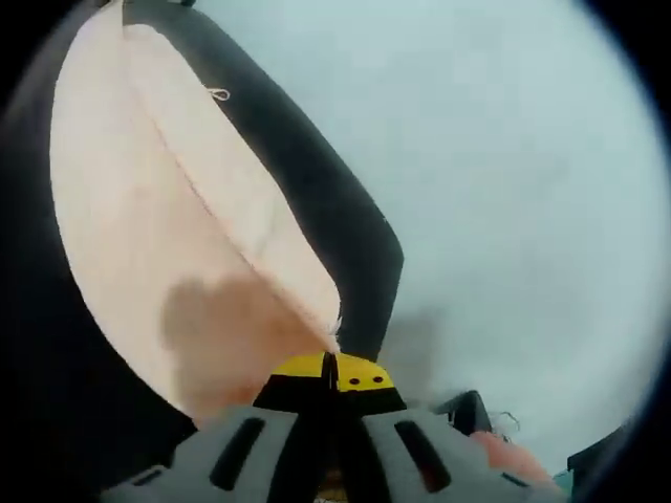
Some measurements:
Q: how far away is the spot at (510,178) from the camera in this shot
A: It's 315 mm away.
Q: how far away is the spot at (408,365) from the camera in this shot
A: It's 670 mm away.
Q: how far away is the spot at (257,89) from the camera in this shot
A: It's 315 mm away.
Q: how far away is the spot at (367,272) from the camera in this shot
A: It's 319 mm away.
Q: how far away is the spot at (503,357) from the camera in this shot
A: It's 485 mm away.
Q: how far away is the spot at (366,220) from the camera in this shot
A: It's 391 mm away.
Q: Depth of the spot at (416,74) from the viewer?
A: Close to 301 mm.
